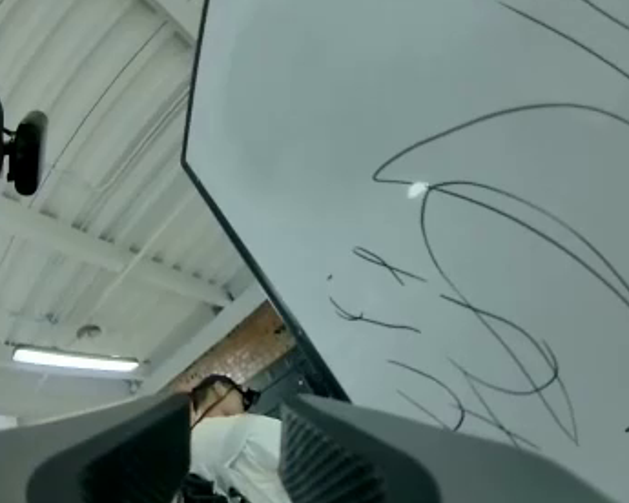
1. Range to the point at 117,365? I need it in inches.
about 77.8 in
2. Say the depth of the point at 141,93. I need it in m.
about 1.229 m
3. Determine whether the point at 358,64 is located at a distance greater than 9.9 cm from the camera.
yes
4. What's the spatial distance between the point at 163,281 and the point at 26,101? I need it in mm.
about 1651 mm
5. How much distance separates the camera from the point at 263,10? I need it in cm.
about 25.2 cm
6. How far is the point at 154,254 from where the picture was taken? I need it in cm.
about 203.5 cm
